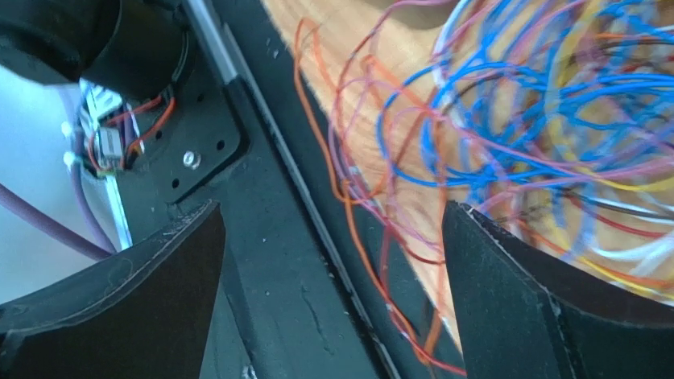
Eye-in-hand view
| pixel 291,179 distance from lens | 299 millimetres |
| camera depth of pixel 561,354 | 73 millimetres |
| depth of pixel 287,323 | 274 millimetres |
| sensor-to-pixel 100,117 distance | 388 millimetres |
